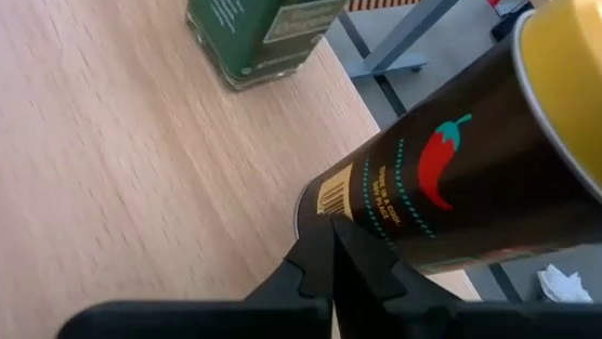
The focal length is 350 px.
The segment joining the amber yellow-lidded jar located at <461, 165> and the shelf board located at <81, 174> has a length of 11 cm.
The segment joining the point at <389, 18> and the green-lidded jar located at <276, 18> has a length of 184 cm.
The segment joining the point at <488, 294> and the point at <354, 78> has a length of 98 cm.
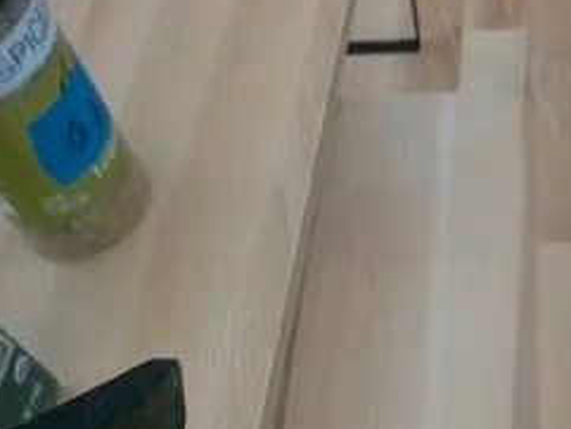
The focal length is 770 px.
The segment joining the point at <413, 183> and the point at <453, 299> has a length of 8 cm.
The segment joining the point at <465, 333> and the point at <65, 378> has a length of 21 cm.
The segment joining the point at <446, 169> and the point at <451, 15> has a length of 14 cm.
